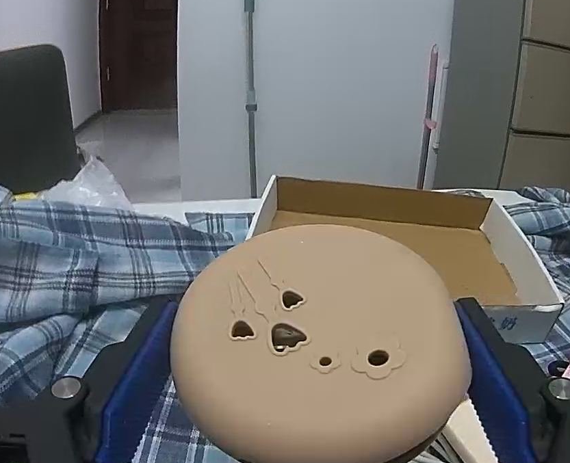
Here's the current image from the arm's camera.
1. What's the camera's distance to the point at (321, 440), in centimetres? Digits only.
8.0
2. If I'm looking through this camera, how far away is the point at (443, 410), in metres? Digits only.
0.085
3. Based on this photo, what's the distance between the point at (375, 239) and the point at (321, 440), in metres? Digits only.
0.058
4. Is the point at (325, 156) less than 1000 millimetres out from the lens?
no
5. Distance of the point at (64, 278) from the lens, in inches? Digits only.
10.4
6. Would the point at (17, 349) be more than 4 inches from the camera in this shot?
yes
